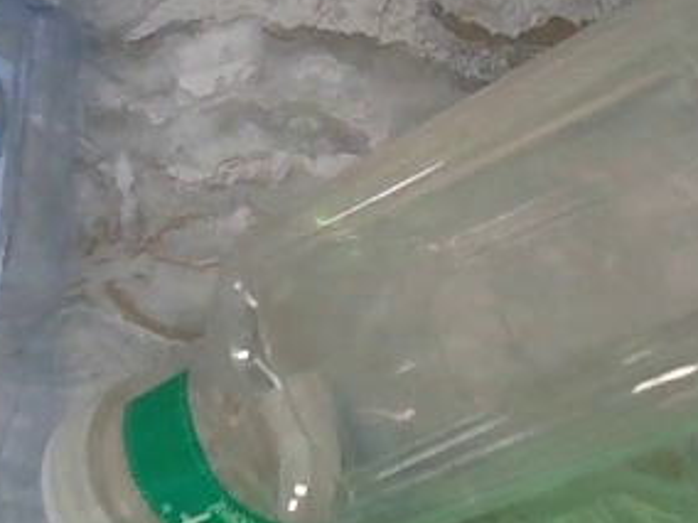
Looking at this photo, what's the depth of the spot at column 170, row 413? I'd estimate 176 mm.
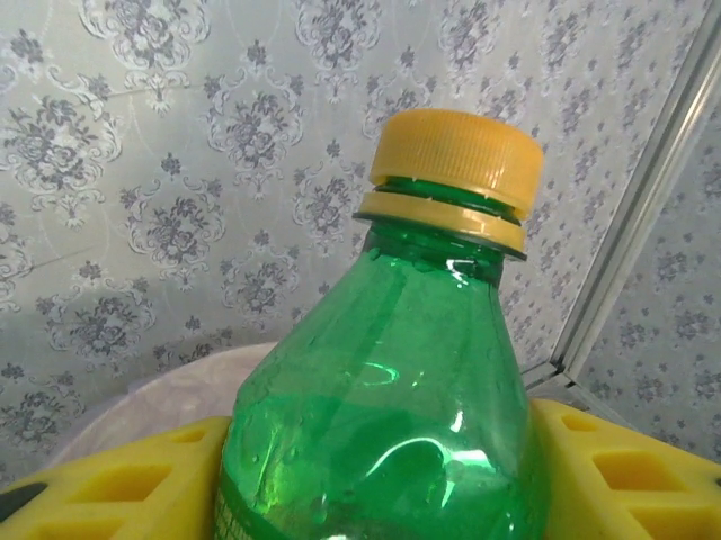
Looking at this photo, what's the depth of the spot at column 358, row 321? I'd estimate 73 mm.
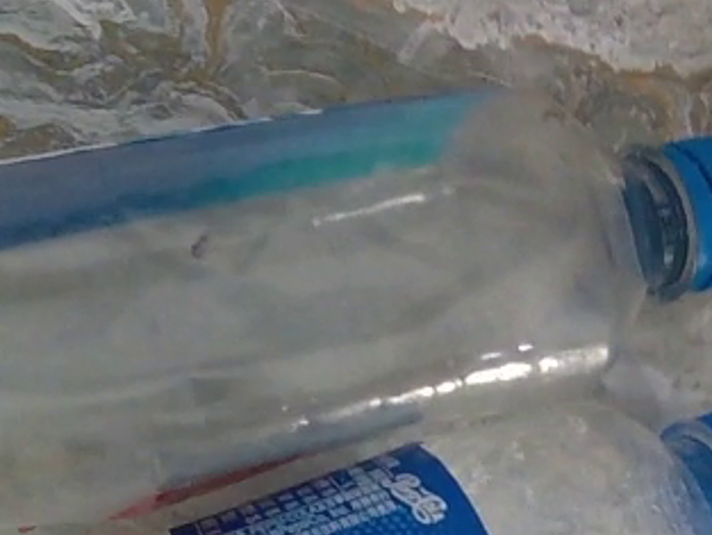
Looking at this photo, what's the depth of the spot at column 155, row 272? I'd estimate 172 mm.
